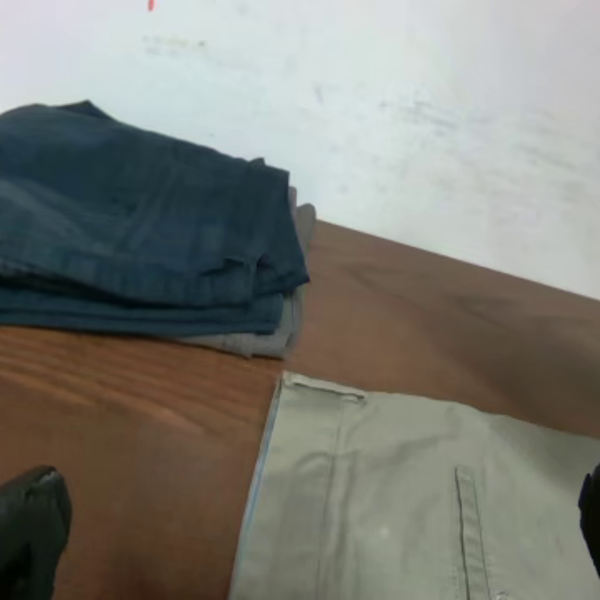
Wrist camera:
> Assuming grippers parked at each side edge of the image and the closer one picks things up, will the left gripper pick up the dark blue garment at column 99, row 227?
Yes
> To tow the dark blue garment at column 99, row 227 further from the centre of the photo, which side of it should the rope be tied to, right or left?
Left
